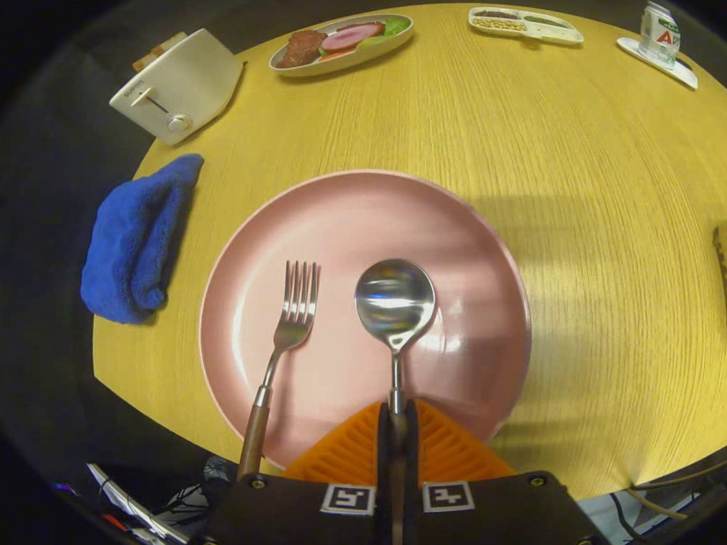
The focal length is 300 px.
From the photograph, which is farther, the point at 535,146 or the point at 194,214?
the point at 194,214

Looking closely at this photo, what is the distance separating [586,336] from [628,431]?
0.245ft

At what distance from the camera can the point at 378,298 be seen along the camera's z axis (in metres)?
0.152

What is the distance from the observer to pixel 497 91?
199mm

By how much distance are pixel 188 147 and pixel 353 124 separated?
0.854ft

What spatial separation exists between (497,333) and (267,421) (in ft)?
0.494

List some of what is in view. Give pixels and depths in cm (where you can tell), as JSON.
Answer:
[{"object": "desk", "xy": [613, 220], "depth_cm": 13.6}, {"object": "food plate", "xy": [342, 42]}, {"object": "small carton", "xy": [660, 36]}, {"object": "divided dish", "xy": [527, 24]}, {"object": "blue cloth", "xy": [136, 238]}]

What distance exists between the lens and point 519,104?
18.7 cm

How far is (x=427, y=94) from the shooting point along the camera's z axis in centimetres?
22.0

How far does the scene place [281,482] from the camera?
2.53 inches

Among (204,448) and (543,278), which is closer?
(543,278)

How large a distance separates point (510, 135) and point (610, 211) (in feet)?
0.311

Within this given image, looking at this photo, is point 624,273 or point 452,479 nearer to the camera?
point 452,479

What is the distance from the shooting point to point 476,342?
0.458ft

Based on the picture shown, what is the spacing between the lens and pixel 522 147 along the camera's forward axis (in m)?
0.173

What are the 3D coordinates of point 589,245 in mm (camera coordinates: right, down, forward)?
(129, -20, 138)

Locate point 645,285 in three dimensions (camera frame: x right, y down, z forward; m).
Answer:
(0.162, 0.006, 0.117)

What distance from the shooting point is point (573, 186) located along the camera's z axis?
152 millimetres
